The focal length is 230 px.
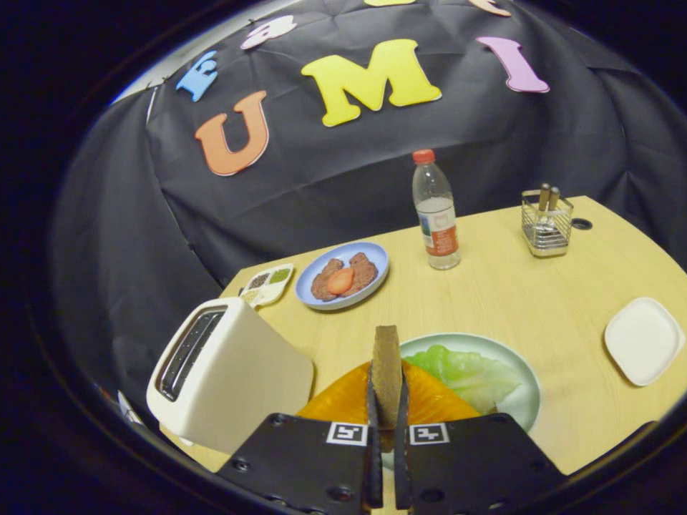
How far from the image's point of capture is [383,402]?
0.295 feet

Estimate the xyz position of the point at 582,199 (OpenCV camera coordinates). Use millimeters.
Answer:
(660, -204, 358)

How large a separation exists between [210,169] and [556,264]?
105.7cm

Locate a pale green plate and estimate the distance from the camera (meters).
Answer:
(524, 400), 0.128 meters

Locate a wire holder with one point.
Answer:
[547, 225]

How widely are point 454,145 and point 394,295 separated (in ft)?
1.710

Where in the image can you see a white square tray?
(644, 340)

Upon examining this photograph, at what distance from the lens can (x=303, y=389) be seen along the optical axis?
0.249 meters

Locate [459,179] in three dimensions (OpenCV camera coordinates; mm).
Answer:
(335, -273, 589)

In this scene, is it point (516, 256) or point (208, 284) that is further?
point (208, 284)

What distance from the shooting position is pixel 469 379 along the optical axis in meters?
0.177

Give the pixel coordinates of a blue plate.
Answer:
[376, 275]

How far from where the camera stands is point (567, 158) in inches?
16.36

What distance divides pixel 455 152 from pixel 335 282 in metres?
0.532

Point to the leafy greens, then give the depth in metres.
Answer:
(471, 371), 0.185 metres

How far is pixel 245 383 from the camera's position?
0.574 feet

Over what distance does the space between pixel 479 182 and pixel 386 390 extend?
27.64 inches

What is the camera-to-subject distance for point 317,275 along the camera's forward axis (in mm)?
513

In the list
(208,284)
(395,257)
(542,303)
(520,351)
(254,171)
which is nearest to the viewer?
(520,351)

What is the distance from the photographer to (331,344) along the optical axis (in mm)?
347

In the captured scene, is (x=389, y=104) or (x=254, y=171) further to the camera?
(x=254, y=171)

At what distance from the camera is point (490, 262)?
0.355 m

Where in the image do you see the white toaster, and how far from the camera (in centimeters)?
(227, 371), 16.5 centimeters
